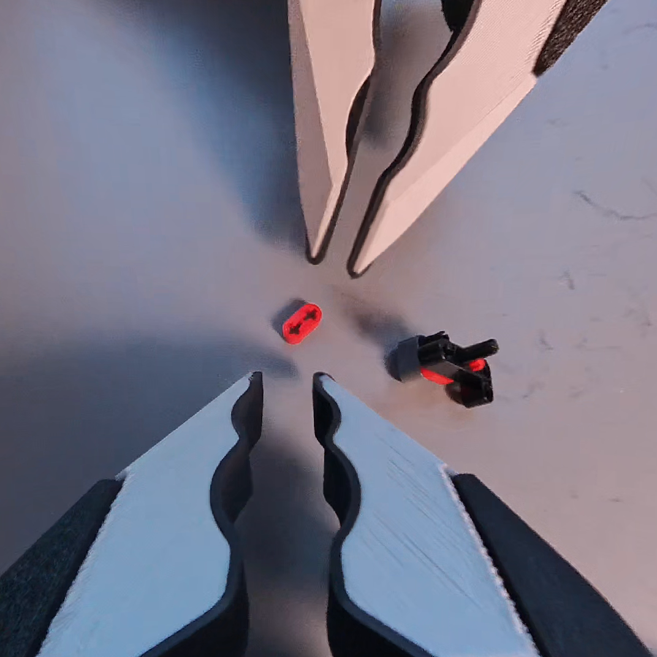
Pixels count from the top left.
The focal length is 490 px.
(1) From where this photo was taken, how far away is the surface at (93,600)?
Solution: About 6.2 cm.
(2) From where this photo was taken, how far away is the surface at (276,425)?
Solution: About 15.4 cm.
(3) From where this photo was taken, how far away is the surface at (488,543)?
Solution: About 7.7 cm.
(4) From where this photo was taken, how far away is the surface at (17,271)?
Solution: About 16.2 cm.
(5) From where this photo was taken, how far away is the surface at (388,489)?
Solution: About 8.9 cm.
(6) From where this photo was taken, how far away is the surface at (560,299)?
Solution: About 19.3 cm.
